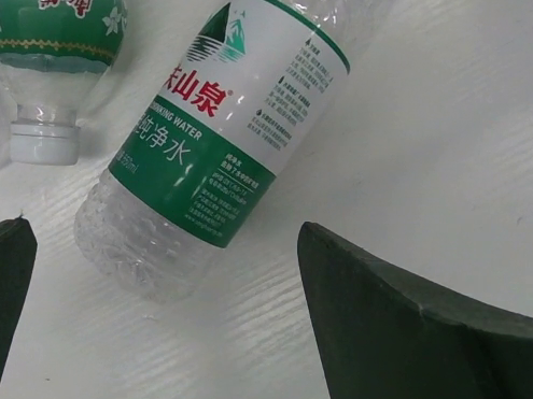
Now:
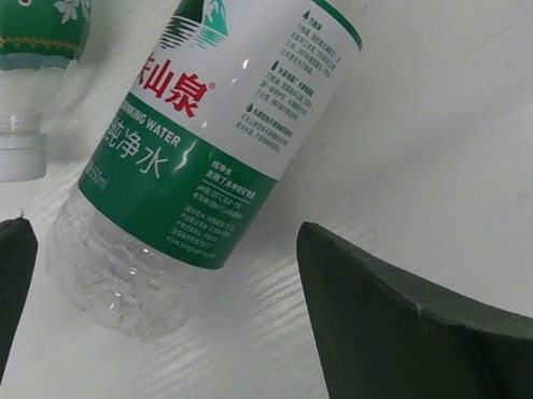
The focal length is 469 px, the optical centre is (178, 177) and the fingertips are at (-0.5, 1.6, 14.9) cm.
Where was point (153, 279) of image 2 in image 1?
[170, 249]
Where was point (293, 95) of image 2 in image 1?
[294, 104]
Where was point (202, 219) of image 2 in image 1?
[215, 201]
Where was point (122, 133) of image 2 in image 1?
[151, 128]
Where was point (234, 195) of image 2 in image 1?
[241, 183]
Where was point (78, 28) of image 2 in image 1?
[117, 40]
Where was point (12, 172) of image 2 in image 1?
[51, 156]
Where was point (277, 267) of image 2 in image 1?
[269, 257]
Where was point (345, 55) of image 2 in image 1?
[336, 76]
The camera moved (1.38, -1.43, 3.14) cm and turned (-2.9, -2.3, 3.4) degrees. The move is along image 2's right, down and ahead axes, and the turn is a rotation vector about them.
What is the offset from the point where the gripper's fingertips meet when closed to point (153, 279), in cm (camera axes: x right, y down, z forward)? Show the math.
In image 1: (170, 249)
Lens distortion: small
With the camera's turn undone = (170, 249) rotated by (2.9, 2.3, -3.4) degrees = (192, 225)
Disparity in y = 225 - 279 = -54 px
Pixels from centre = 225 - 177 = 48 px
Depth = (focal length · move down - pixels from centre · move ahead) / disparity = (469 · (-1.43) - 48 · 3.14) / (-54) = (-670.67 - 150.72) / (-54) = -821.39 / (-54) = 15.2 cm
Right of the camera = (x - centre x) · depth / focal length = (153 - 178) · 15.2 / 469 = -0.8 cm
Down from the camera = (y - centre y) · depth / focal length = (279 - 177) · 15.2 / 469 = 3.3 cm
From the fingertips = (right, down, depth) - fingertips = (-0.8, 3.3, 15.2) - (-0.5, 1.6, 14.9) = (-0.3, 1.7, 0.3) cm
If I closed now, would that point be between the fingertips? maybe
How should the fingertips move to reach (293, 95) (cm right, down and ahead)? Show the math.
In image 1: (294, 104)
Lens distortion: small
With the camera's turn undone = (294, 104) rotated by (2.9, 2.3, -3.4) degrees = (310, 71)
Disparity in y = 71 - 95 = -24 px
Pixels from centre = 71 - 177 = -106 px
Depth = (focal length · move down - pixels from centre · move ahead) / disparity = (469 · (-1.43) - (-106) · 3.14) / (-24) = (-670.67 - (-332.84)) / (-24) = -337.83 / (-24) = 14.1 cm
Right of the camera = (x - centre x) · depth / focal length = (293 - 178) · 14.1 / 469 = 3.5 cm
Down from the camera = (y - centre y) · depth / focal length = (95 - 177) · 14.1 / 469 = -2.5 cm
From the fingertips = (right, down, depth) - fingertips = (3.5, -2.5, 14.1) - (-0.5, 1.6, 14.9) = (4.0, -4.1, -0.8) cm
If I closed now, would that point be between the fingertips? no
